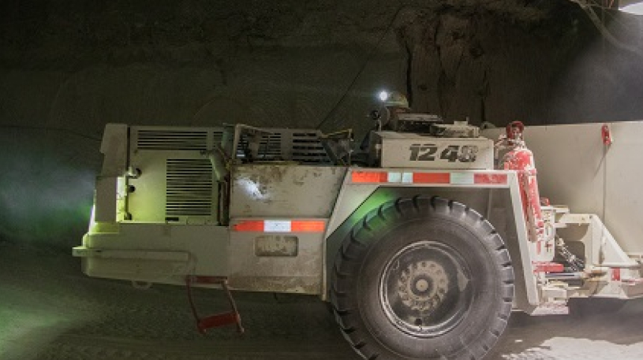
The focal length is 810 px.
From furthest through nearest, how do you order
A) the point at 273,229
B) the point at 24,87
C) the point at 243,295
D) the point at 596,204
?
the point at 24,87 > the point at 243,295 > the point at 596,204 > the point at 273,229

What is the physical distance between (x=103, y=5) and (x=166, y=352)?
5855 mm

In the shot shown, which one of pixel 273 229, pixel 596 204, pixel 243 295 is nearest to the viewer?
pixel 273 229

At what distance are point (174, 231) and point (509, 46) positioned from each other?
6.61m

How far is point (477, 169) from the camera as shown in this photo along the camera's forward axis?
5.84 meters

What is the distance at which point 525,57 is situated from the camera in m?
10.9

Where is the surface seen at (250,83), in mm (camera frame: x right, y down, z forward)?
(-868, -1182, 9941)

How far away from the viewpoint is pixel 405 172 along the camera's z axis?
5675 millimetres

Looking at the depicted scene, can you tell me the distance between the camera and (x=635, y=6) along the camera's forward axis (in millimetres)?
6191

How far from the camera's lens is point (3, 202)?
34.0 ft

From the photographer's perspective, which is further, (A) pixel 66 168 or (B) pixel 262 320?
(A) pixel 66 168

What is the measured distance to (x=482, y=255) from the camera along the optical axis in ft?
18.4

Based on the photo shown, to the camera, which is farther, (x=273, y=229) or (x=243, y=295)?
(x=243, y=295)

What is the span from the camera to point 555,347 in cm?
678

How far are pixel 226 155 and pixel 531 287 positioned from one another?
7.85ft

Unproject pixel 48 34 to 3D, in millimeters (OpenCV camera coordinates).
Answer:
(-3618, -1941, 10851)

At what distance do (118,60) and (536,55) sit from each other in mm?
5610

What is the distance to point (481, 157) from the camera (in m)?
5.87

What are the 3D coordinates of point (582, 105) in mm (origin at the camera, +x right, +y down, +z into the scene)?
(3636, -1041, 11097)

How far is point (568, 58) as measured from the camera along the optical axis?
1111 cm

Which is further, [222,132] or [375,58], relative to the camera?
[375,58]

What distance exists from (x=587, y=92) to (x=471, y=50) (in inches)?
78.2

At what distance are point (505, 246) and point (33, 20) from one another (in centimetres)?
787
